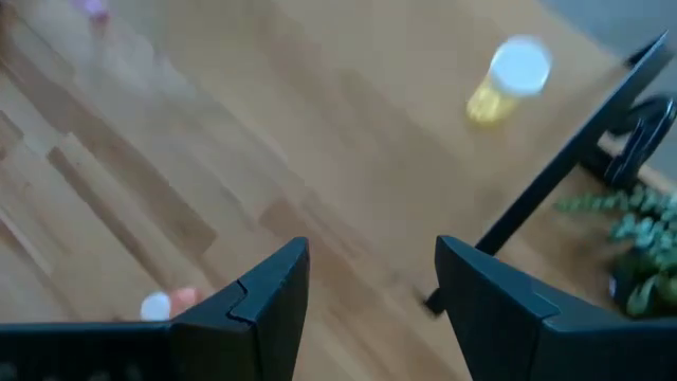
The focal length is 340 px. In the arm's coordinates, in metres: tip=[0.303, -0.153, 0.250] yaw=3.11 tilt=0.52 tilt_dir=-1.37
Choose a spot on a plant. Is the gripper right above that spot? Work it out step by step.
Plant: at (647, 223)
Going straight down, the gripper lands at: (384, 246)
Offset right in the picture ≈ 0.227 m
Offset up in the picture ≈ 0.019 m
Picture right, in the arm's axes = (cos(yaw), sin(yaw)) = (cos(3.11), sin(3.11)) = (-1.000, 0.032)
Picture up, in the arm's axes = (-sin(yaw), cos(yaw)) = (-0.032, -1.000)
Move = offset right × picture right + offset up × picture up = 0.227 × (-1.000, 0.032) + 0.019 × (-0.032, -1.000) = (-0.228, -0.012) m
Goal = tip + move = (0.303, -0.153) + (-0.228, -0.012) = (0.075, -0.165) m
Length of the move = √((-0.228)² + (-0.012)²) = 0.228 m
Lined up (within 0.02 m)? 0.228 ≥ 0.02, so no
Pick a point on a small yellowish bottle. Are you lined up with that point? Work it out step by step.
Small yellowish bottle: at (515, 78)
Going straight down, the gripper lands at: (384, 246)
Offset right in the picture ≈ 0.064 m
Offset up in the picture ≈ 0.079 m
Picture right, in the arm's axes = (cos(yaw), sin(yaw)) = (cos(3.11), sin(3.11)) = (-1.000, 0.032)
Picture up, in the arm's axes = (-sin(yaw), cos(yaw)) = (-0.032, -1.000)
Move = offset right × picture right + offset up × picture up = 0.064 × (-1.000, 0.032) + 0.079 × (-0.032, -1.000) = (-0.067, -0.077) m
Goal = tip + move = (0.303, -0.153) + (-0.067, -0.077) = (0.236, -0.230) m
Length of the move = √((-0.067)² + (-0.077)²) = 0.102 m
Lined up (within 0.02 m)? 0.102 ≥ 0.02, so no
